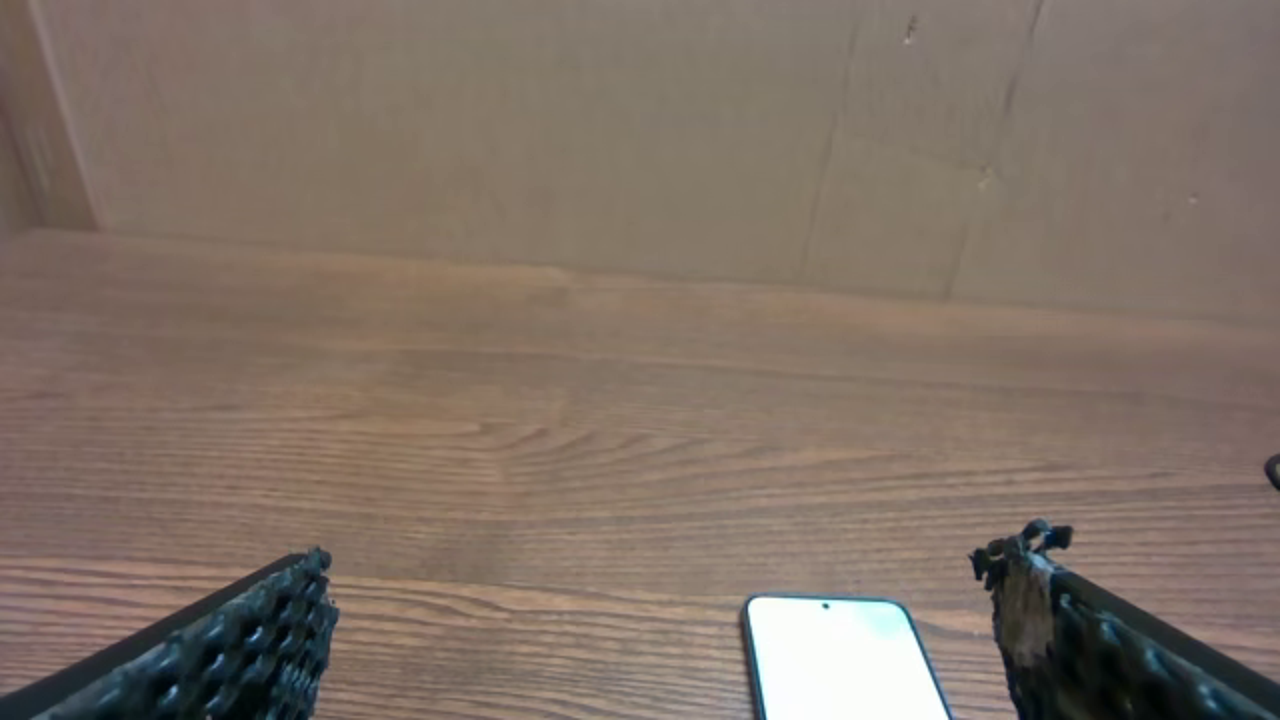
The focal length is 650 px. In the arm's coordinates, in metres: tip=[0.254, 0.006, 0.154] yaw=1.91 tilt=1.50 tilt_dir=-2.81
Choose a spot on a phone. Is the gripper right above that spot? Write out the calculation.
Phone: pixel (843, 669)
Going straight down, the gripper lands: below the image
Error right in the image ≈ 0.099 m
Error up in the image ≈ 0.102 m
Image right, in the arm's axes = (cos(yaw), sin(yaw)) = (cos(1.91), sin(1.91)) = (-0.333, 0.943)
Image up, in the arm's axes = (-sin(yaw), cos(yaw)) = (-0.943, -0.333)
Move = error right × image right + error up × image up = 0.099 × (-0.333, 0.943) + 0.102 × (-0.943, -0.333) = (-0.129, 0.059) m
Target = tip + move = (0.254, 0.006) + (-0.129, 0.059) = (0.125, 0.065) m
Length of the move = √((-0.129)² + 0.059²) = 0.142 m
Lined up (within 0.02 m)? 0.142 ≥ 0.02, so no
